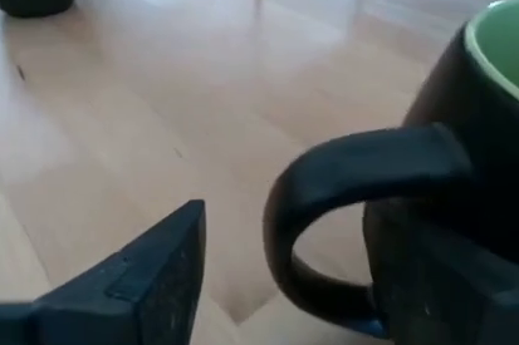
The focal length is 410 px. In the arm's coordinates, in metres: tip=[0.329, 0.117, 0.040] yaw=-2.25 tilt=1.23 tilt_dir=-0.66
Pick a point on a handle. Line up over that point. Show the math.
Handle: pixel (349, 191)
Going straight down, the gripper lands at: (287, 326)
Offset right in the image ≈ 0.010 m
Offset up in the image ≈ -0.019 m (as if seen from straight overhead; perspective puts the point's pixel above the landing spot)
Image right, in the arm's axes = (cos(yaw), sin(yaw)) = (cos(-2.25), sin(-2.25)) = (-0.628, -0.778)
Image up, in the arm's axes = (-sin(yaw), cos(yaw)) = (0.778, -0.628)
Move = offset right × image right + offset up × image up = 0.010 × (-0.628, -0.778) + (-0.019) × (0.778, -0.628) = (-0.021, 0.004) m
New position = tip + move = (0.329, 0.117) + (-0.021, 0.004) = (0.308, 0.121) m
Distance to move = √((-0.021)² + 0.004²) = 0.021 m
Already lined up (within 0.02 m)? 0.021 ≥ 0.02, so no
